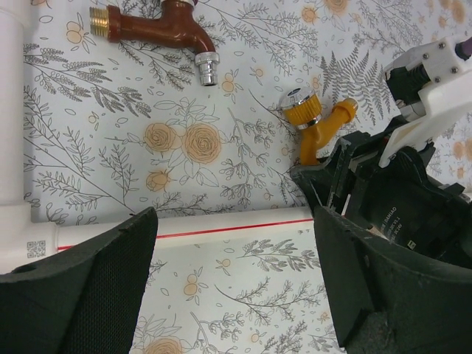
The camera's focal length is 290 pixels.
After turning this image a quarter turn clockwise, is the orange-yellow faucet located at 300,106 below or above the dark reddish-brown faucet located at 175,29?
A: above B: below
B: below

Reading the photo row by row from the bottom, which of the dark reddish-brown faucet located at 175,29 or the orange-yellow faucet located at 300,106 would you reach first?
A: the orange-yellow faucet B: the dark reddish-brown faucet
A: the orange-yellow faucet

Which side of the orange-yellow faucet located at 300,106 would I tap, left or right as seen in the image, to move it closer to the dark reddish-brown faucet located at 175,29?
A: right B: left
A: right

